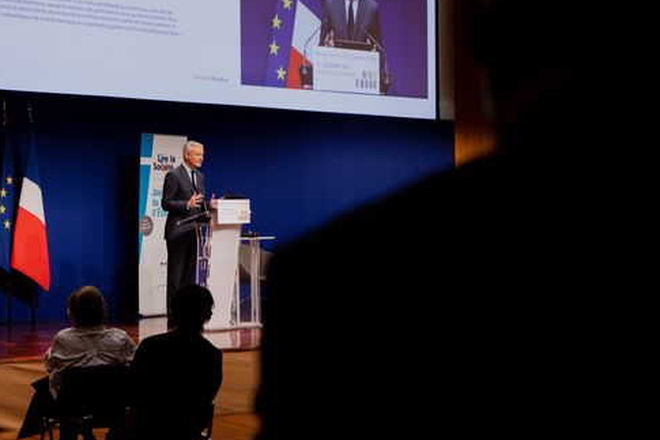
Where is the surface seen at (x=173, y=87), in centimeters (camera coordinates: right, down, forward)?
(-129, -109, 952)

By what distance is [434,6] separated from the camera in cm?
1162

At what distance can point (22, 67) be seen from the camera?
855 cm

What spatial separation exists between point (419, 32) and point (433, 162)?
4.86 feet

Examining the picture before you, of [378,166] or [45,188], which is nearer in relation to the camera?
[45,188]

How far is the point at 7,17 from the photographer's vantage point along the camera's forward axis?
8.48 metres

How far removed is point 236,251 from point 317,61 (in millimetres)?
2851

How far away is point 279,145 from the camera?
11.0 metres

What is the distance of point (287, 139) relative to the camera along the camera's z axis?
438 inches

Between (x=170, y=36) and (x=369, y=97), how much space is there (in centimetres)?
224

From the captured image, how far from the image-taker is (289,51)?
10.4 meters

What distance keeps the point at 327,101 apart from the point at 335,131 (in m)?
0.89

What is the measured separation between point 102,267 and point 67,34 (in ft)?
6.86

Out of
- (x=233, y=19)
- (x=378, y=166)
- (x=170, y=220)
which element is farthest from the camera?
(x=378, y=166)

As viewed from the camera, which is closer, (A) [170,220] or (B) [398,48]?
(A) [170,220]

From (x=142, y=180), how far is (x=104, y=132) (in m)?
0.70

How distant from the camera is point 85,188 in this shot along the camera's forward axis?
32.1 feet

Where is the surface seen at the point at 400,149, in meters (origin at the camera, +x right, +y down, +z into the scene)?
(0.73, -0.73, 12.03)

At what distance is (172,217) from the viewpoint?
845cm

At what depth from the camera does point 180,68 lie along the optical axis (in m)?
9.56

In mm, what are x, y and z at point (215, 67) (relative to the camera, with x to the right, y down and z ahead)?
(-971, -1296, 9811)

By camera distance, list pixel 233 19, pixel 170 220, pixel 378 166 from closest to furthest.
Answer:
1. pixel 170 220
2. pixel 233 19
3. pixel 378 166

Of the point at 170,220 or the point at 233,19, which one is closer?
the point at 170,220
